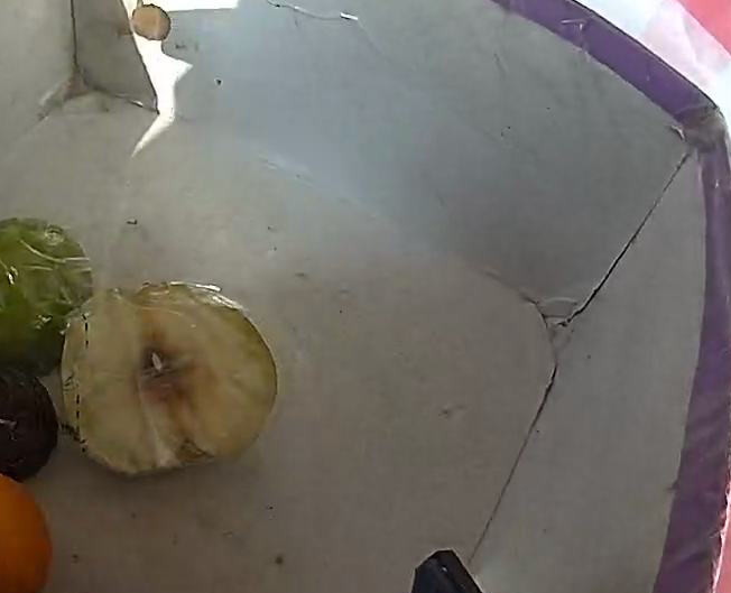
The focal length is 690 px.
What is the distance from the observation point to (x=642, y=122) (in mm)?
197

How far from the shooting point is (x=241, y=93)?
0.889 ft

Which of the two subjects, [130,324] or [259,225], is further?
[259,225]

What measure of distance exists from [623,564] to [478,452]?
4.26 inches

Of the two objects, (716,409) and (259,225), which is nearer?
(716,409)

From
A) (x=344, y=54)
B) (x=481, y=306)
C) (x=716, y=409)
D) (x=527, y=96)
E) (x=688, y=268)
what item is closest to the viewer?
(x=716, y=409)

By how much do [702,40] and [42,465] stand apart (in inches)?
16.84

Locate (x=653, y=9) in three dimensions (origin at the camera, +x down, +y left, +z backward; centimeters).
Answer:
(-17.8, -18.8, -38.0)

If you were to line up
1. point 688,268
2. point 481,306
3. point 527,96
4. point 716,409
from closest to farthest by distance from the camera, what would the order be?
1. point 716,409
2. point 688,268
3. point 527,96
4. point 481,306

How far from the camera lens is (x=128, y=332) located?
195 mm

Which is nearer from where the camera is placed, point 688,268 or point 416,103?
point 688,268

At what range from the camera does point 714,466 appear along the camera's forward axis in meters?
0.115

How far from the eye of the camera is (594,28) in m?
0.192

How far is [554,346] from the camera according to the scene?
0.860ft

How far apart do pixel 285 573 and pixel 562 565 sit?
86mm

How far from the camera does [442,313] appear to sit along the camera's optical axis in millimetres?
261

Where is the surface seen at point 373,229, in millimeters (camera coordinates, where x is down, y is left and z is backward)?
(-27, -4, -277)

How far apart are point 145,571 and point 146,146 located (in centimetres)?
17.7

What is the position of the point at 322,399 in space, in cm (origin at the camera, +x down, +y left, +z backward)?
(3.4, 1.4, -23.1)

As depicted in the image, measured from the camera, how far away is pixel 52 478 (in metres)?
0.194

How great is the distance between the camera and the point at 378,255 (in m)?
0.270

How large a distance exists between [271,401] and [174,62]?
15.8 cm

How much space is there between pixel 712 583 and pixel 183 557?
15.0 centimetres
